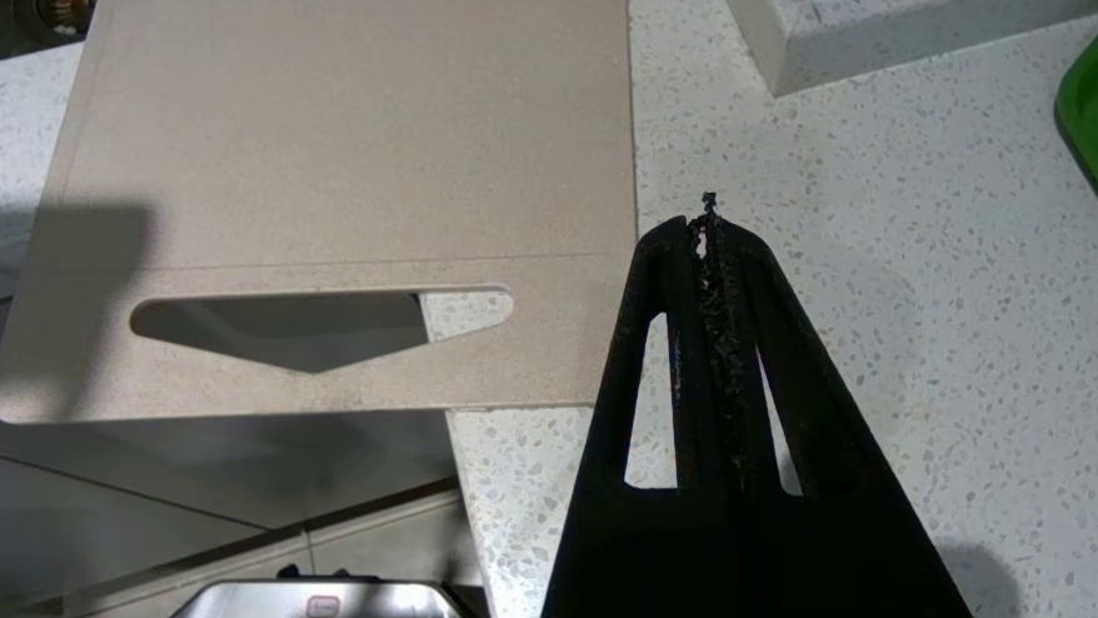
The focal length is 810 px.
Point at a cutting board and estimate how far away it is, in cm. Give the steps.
Pixel: (345, 131)
Edge pixels: (64, 121), (629, 121)
Size in pixels = 629 − 64 = 565 px
True size ≈ 25.0 cm
Depth = focal length × true size ÷ size in pixels = 810 × 25.0 ÷ 565 = 35.8 cm
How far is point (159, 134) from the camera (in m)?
0.349
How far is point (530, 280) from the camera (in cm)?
32.1
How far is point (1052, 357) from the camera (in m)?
0.300
